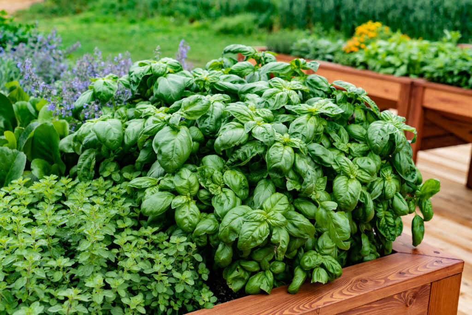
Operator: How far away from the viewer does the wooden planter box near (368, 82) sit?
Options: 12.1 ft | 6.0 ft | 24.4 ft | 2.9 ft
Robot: 12.1 ft
